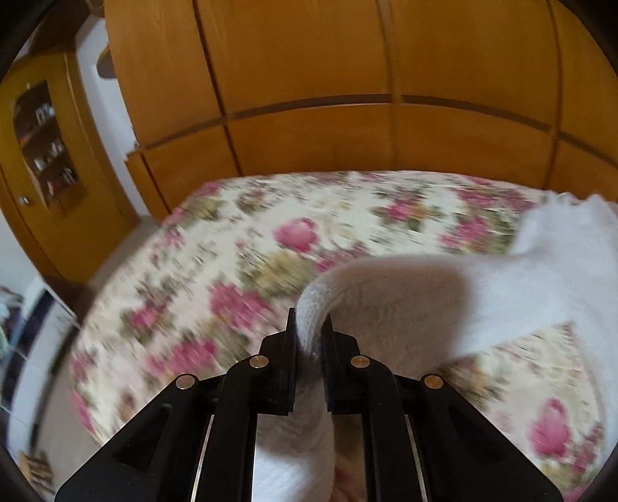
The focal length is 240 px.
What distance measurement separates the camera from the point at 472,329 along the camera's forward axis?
0.144 meters

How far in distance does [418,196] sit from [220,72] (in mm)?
510

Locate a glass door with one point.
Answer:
(46,155)

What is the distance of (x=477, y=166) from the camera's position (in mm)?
398

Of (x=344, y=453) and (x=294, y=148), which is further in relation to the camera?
(x=294, y=148)

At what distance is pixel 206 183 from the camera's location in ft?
1.500

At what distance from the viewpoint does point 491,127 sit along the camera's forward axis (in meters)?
0.325

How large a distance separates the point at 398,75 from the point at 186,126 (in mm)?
554

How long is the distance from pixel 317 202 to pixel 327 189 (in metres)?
0.039

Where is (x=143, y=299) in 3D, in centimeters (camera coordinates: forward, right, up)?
(26.1, -22.5, -5.9)

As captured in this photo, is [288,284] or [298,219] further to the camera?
[298,219]

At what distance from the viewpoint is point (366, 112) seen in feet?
1.343

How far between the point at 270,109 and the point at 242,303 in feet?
1.435

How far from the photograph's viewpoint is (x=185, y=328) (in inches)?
8.98

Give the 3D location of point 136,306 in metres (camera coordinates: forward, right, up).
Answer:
(0.254, -0.233, -0.067)

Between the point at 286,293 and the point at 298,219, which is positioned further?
the point at 298,219

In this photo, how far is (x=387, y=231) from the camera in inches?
11.16

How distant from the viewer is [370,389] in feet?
0.205
